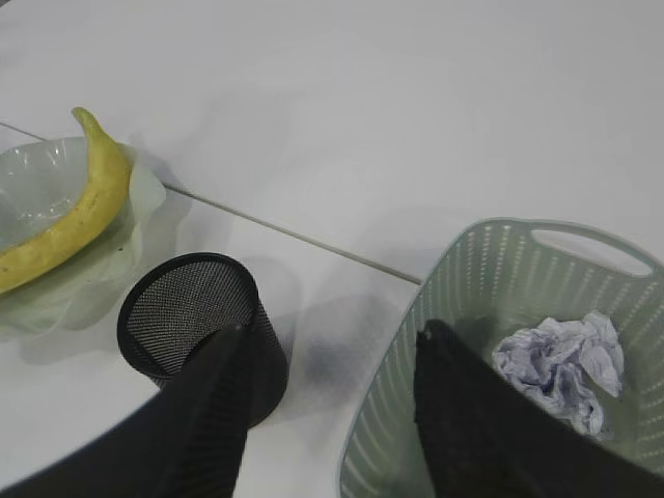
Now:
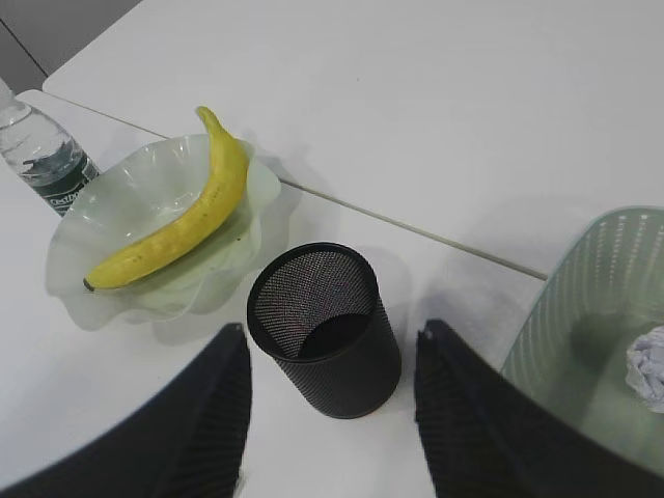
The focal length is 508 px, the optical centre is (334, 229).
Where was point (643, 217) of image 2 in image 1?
[506, 228]
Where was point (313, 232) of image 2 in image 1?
[203, 241]
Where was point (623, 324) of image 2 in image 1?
[492, 327]
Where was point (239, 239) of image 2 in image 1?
[121, 249]
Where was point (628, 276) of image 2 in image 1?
[496, 282]
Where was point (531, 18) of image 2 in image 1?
[419, 37]
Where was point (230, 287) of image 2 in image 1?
[109, 301]
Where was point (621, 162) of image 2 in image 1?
[495, 176]
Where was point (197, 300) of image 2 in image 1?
[68, 315]
